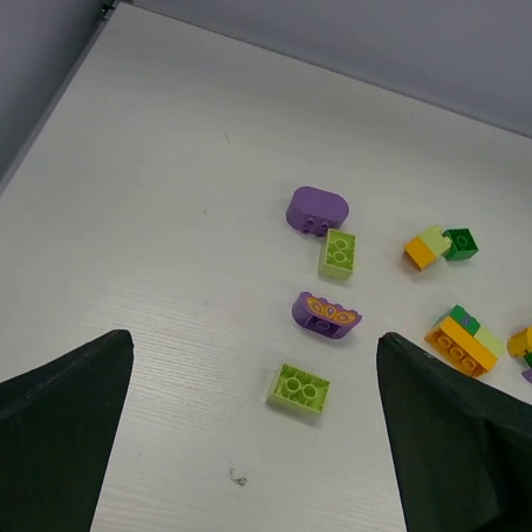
> To reach the dark green brick at <464, 246>, does the purple brick at <315, 210> need to go left or right, judging by the image?
Right.
> Which way along the image's horizontal axis does the dark green brick at <464, 246> need to go to meet the lime-green brick at <339, 245>? Reply with left or right.
Left.
> Given that the lime-and-orange lego at <466, 354> won't move, must the purple brick at <315, 210> go left or right to reach it?
Right.
> Considering only the image's vertical axis, to reach the purple brick at <315, 210>, which way does the lime-and-orange lego at <466, 354> need to move?
Up.
> Which direction on screen, down or up, brings the lime-and-orange lego at <466, 354> to the lime-green brick at <339, 245>?
Up.
> width of the lime-green brick at <339, 245> less than 1.7 cm? Yes or no?
No.
> Is the purple brick at <315, 210> too wide for gripper fingers that max out at 3.8 cm? Yes or no?
Yes.
